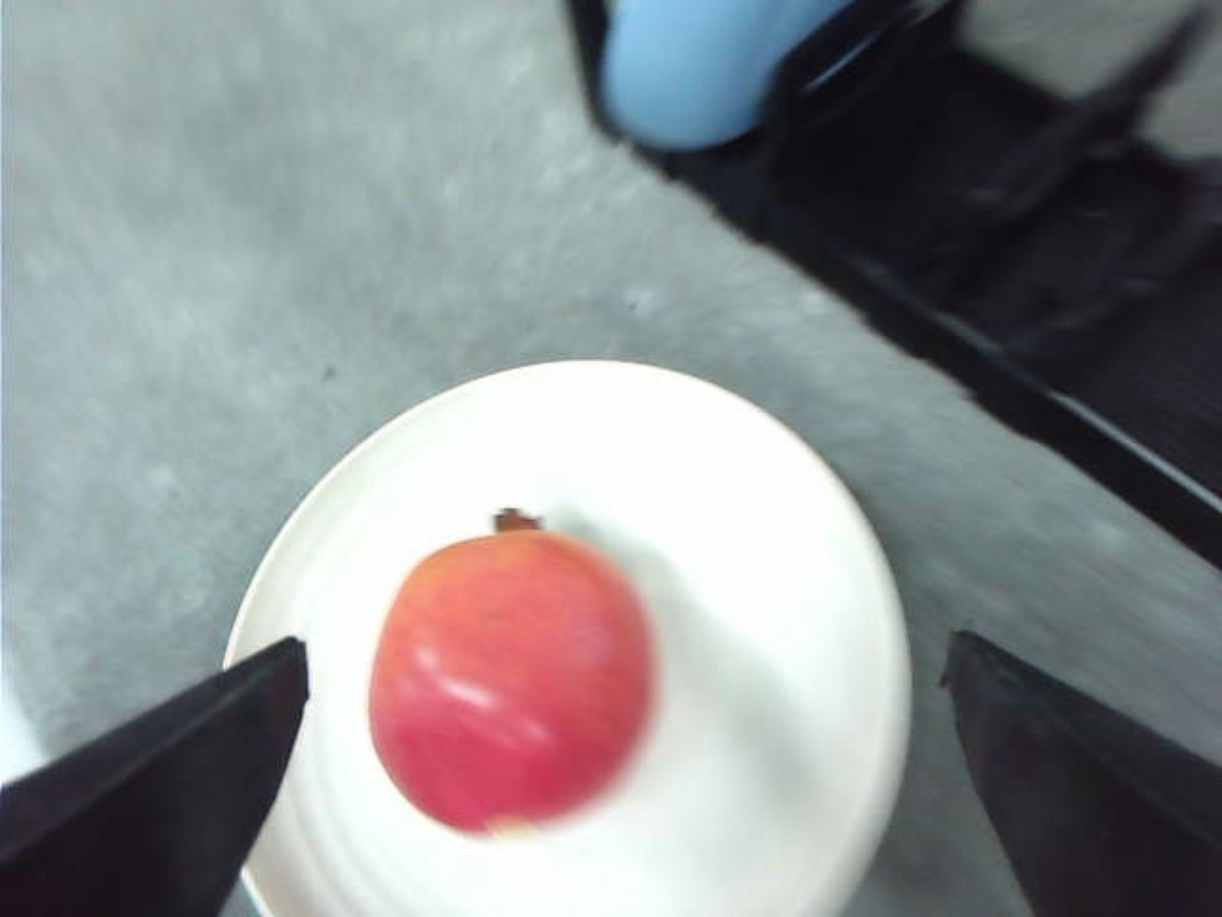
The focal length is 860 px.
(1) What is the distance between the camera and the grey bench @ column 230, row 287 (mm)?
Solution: 368 mm, roughly.
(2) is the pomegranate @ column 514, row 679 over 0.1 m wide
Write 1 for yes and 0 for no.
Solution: 0
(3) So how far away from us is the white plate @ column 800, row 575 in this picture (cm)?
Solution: Around 25.8 cm.
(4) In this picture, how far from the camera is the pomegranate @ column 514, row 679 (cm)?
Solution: 20.6 cm, roughly.
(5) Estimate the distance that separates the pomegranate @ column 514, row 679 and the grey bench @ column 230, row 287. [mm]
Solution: Roughly 249 mm.
